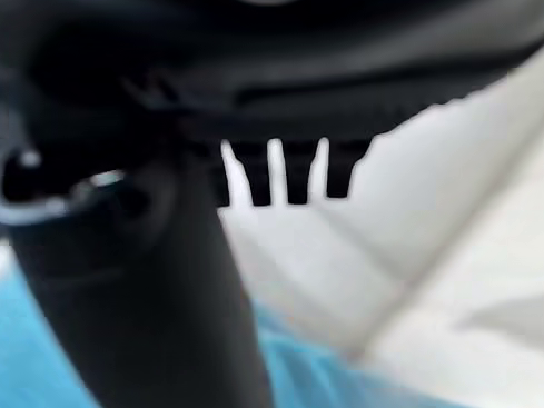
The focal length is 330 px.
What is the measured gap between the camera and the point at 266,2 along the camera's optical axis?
0.04 meters

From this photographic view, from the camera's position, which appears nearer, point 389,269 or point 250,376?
point 250,376

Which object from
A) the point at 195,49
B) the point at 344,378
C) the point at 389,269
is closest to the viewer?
the point at 195,49

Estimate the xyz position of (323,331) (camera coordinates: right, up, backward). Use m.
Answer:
(0.059, -0.149, -0.387)

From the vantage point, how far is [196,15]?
4.6cm

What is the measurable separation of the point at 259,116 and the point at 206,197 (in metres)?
0.02

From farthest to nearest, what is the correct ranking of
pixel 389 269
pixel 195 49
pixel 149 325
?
pixel 389 269 > pixel 149 325 > pixel 195 49

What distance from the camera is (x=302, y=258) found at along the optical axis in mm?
406

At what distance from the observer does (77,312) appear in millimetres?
67

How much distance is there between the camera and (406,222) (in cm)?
40.8

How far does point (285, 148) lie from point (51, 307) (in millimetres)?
67

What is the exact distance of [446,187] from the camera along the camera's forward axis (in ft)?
1.35

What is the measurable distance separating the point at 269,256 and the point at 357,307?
12.1 centimetres

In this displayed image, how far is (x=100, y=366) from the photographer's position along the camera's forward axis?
0.244ft

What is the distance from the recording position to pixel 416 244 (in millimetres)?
405

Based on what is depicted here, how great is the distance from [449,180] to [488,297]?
0.543ft

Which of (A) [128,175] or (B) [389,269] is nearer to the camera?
(A) [128,175]

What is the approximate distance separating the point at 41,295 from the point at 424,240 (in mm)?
413

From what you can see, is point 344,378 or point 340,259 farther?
point 340,259

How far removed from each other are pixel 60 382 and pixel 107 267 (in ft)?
0.46

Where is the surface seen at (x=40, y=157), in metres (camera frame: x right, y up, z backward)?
(-0.042, 0.009, -0.064)

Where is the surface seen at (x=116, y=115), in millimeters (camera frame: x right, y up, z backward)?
(-27, 16, -61)

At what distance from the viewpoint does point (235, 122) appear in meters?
0.07
